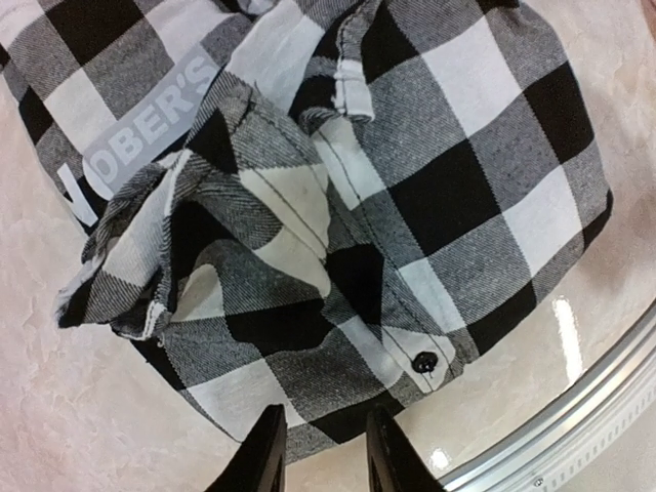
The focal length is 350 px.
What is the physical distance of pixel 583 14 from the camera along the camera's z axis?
0.169 meters

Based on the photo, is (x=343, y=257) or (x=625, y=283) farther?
(x=625, y=283)

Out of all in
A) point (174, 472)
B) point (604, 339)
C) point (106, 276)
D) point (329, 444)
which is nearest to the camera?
point (106, 276)

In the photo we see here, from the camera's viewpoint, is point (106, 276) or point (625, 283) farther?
point (625, 283)

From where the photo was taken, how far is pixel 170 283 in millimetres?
94

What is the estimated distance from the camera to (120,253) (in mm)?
97

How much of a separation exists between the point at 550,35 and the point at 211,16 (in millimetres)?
156

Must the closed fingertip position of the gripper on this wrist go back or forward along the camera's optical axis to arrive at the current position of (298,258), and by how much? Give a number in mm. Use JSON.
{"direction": "forward", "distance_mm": 26}

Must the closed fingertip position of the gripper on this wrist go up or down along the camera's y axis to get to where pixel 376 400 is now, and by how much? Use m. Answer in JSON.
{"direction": "down", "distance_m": 0.023}

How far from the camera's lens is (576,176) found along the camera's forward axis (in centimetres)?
13.6

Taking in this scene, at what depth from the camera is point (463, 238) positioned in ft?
0.457

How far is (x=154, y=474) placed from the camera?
192 mm

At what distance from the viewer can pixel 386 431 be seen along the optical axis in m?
0.077

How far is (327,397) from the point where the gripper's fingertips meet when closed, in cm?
6.4

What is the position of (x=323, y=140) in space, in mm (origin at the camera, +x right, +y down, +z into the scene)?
(-1, -35, 120)

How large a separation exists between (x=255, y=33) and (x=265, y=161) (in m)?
0.062

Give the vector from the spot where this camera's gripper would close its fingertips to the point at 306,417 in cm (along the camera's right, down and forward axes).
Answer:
(-0.9, 3.3, 6.2)

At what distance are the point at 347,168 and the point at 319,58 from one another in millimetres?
43

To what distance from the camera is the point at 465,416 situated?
20.6 cm

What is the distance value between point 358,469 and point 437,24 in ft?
0.858

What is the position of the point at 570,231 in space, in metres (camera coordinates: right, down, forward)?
(0.121, -0.005, 0.143)

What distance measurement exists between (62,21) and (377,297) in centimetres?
19.8

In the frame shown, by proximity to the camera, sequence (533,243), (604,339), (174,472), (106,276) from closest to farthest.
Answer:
(106,276)
(533,243)
(174,472)
(604,339)

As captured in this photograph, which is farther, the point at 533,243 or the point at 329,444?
the point at 329,444

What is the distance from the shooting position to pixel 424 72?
12.1cm

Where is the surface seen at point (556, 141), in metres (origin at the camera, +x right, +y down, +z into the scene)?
(0.107, -0.046, 0.133)
